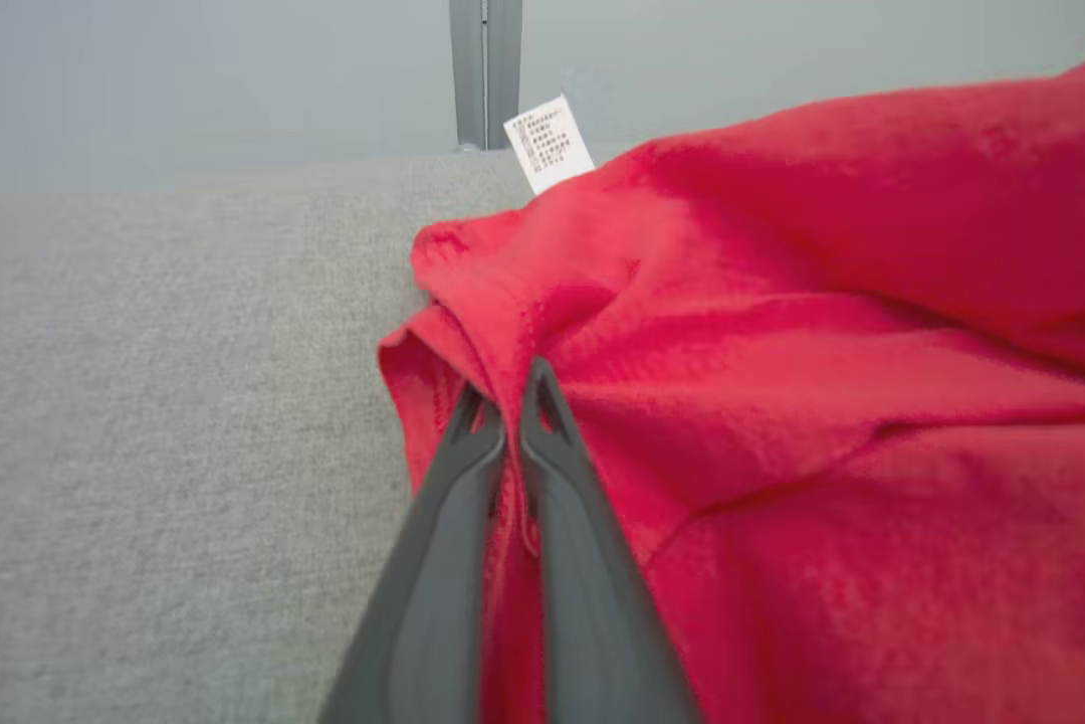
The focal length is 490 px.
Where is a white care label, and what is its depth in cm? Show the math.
Position in the image: (543, 132)
Edge pixels: (532, 109), (564, 179)
Span in pixels = √((564 - 532)² + (179 - 109)²) = 77 px
True span ≈ 2.9 cm
Distance from the camera = focal length · true span / span in pixels = 490 · 2.9 / 77 = 18.5 cm
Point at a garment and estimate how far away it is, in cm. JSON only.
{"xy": [820, 298], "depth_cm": 14.4}
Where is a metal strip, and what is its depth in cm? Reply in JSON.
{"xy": [471, 114], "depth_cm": 56.4}
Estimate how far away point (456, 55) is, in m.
0.517
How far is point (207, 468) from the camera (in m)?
0.131
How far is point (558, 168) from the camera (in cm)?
19.1
